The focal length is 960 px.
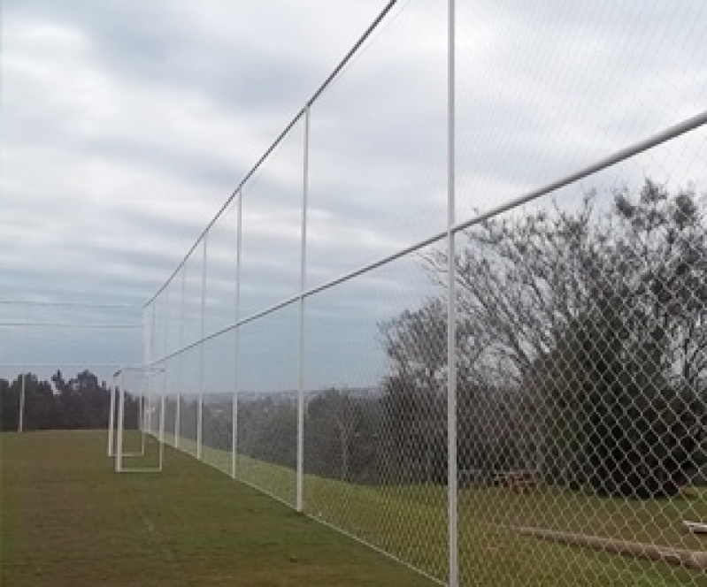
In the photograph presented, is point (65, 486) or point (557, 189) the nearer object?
point (557, 189)

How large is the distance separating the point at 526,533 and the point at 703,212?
6.13 feet

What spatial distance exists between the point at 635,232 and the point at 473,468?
1.69 metres

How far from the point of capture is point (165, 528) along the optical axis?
712 cm

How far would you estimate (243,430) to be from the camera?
456 inches

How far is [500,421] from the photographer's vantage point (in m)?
4.12

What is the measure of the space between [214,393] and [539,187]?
10940 millimetres

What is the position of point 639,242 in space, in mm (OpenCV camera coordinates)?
(910, -162, 3051)

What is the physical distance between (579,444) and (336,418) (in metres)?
4.00

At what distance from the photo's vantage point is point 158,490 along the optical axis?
1026 cm

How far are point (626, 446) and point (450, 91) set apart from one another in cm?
230

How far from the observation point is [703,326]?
274 cm

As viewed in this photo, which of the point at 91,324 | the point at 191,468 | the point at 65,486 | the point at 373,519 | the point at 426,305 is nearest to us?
the point at 426,305

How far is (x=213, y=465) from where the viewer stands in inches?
554

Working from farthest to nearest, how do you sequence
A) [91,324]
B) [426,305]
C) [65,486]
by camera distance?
[91,324] → [65,486] → [426,305]

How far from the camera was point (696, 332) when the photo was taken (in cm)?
276

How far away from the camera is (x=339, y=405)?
7.26 m

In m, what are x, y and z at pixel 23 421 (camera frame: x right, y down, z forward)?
(-9.63, 3.73, 27.95)

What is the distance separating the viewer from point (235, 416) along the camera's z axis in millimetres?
12000

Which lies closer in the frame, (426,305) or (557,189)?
(557,189)

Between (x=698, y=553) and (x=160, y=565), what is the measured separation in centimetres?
330

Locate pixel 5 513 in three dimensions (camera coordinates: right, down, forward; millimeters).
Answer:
(-2853, 1804, 7859)

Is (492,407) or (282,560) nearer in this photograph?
(492,407)
